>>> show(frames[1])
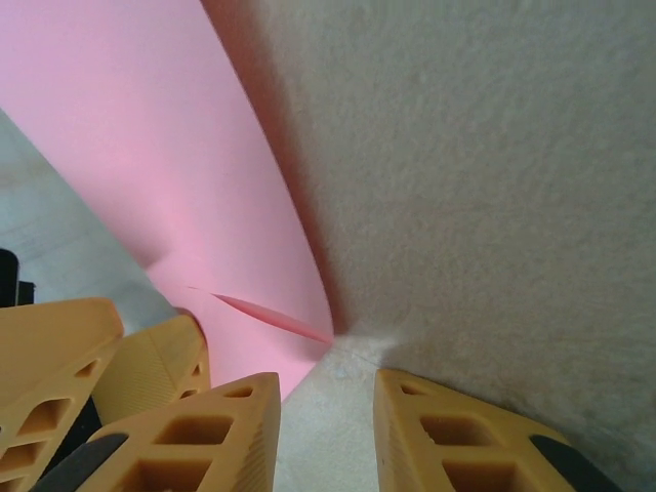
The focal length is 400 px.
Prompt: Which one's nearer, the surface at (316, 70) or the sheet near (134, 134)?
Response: The surface at (316, 70)

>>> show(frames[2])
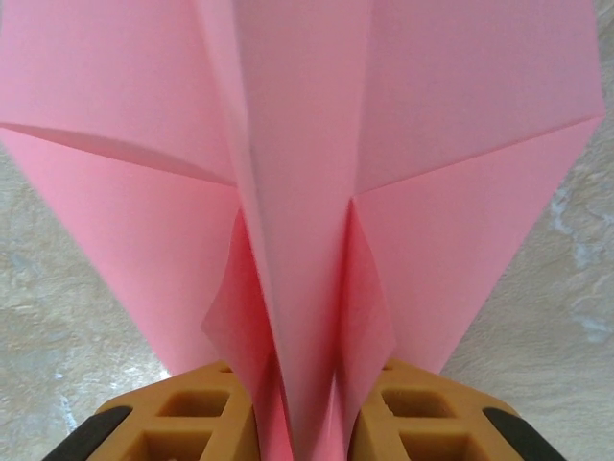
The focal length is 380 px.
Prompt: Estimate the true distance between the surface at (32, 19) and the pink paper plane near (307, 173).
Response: Approximately 0.068 metres

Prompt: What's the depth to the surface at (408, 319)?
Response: Approximately 0.088 metres

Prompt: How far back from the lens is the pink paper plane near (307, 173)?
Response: Approximately 0.074 metres

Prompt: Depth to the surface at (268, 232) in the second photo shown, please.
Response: Approximately 0.073 metres

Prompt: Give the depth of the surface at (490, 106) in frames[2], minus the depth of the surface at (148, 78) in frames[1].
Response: -0.020 metres

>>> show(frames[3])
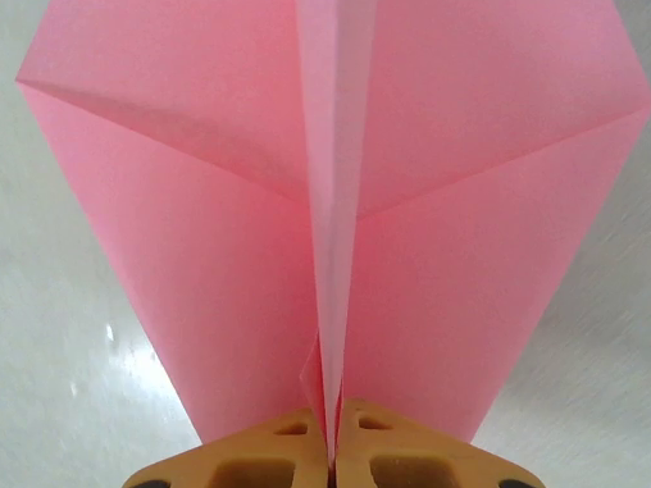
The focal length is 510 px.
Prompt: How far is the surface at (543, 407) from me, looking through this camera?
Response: Approximately 0.117 metres

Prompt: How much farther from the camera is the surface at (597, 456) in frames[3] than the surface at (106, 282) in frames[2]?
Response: 0.021 metres

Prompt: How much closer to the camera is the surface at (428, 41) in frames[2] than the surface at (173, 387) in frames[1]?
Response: 0.075 metres

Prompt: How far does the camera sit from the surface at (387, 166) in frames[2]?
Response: Approximately 0.081 metres

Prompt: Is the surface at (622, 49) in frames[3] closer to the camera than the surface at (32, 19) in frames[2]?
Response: No

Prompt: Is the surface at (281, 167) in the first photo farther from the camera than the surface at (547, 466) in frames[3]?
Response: No

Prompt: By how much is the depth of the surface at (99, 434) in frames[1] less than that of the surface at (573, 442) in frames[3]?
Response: 0.052 metres

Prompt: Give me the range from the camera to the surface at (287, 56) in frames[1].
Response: Approximately 0.068 metres

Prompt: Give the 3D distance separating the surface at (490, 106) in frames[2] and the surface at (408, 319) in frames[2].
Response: Approximately 0.050 metres

